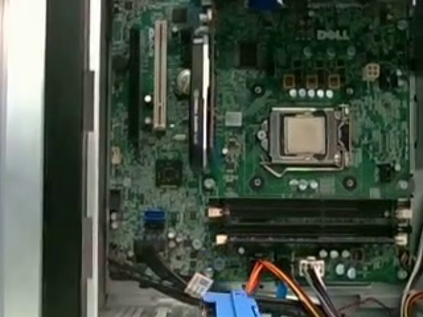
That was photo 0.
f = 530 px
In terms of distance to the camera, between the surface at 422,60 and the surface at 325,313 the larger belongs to the surface at 422,60.
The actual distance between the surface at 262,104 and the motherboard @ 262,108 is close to 0.3 centimetres.
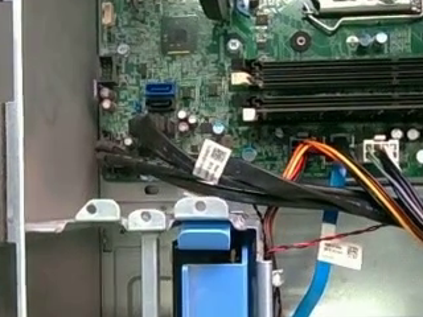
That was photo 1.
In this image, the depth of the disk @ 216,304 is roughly 16.6 centimetres.
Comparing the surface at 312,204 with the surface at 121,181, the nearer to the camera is the surface at 312,204.
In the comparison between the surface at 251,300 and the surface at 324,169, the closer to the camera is the surface at 251,300.
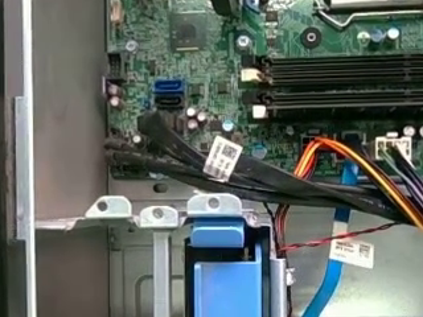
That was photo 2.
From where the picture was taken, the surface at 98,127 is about 30.0 centimetres away.
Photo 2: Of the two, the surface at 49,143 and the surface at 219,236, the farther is the surface at 49,143.
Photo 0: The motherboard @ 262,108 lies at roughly 42.9 centimetres from the camera.
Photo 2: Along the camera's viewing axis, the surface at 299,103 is 28.9 centimetres out.
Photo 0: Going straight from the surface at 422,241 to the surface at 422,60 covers 14.7 centimetres.
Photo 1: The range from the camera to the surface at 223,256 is 16.9 centimetres.
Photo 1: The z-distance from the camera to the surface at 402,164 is 29.8 centimetres.
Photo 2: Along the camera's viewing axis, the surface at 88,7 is 29.0 centimetres out.
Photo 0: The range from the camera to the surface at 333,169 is 42.1 centimetres.
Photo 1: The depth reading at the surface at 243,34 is 31.4 centimetres.
